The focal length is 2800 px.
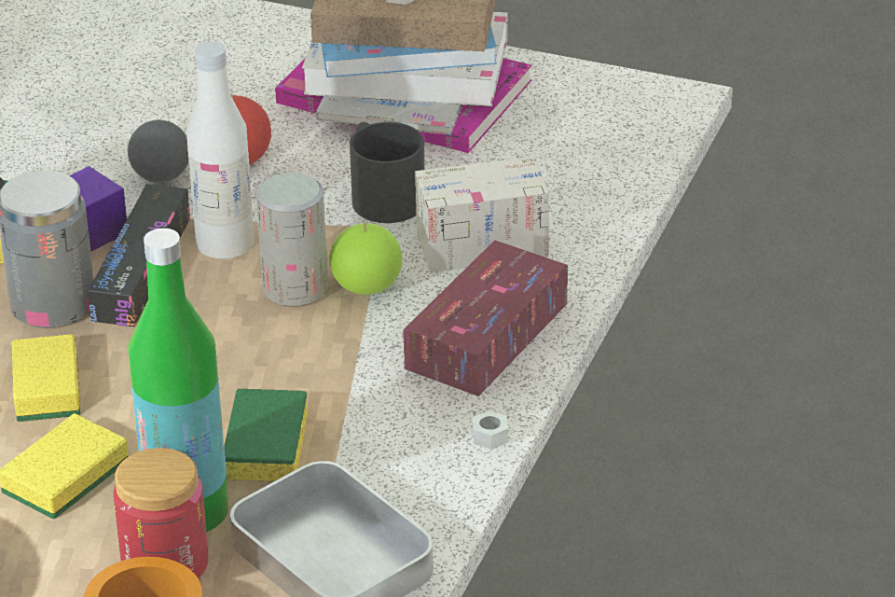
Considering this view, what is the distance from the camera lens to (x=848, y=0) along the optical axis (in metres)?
4.76

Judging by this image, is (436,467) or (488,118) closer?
(436,467)

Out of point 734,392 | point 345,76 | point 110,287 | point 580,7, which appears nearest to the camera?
point 110,287

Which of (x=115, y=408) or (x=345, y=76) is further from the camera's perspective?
(x=345, y=76)

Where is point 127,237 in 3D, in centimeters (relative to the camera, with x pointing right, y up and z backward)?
(-32.3, 6.2, -282.8)

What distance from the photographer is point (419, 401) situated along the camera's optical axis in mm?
2671

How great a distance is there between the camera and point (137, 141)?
2940mm

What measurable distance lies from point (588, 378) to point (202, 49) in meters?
1.32

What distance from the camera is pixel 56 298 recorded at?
9.003 feet

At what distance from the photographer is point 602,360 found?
3.97 m

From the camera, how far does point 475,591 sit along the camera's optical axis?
11.775ft

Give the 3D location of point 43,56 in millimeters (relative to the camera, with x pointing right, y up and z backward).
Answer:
(-459, 275, -3186)

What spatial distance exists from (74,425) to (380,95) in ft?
2.03

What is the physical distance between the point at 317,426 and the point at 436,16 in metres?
0.57

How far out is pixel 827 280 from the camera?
411.8 cm

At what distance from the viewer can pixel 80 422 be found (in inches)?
102.73

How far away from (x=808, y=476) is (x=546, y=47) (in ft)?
3.79
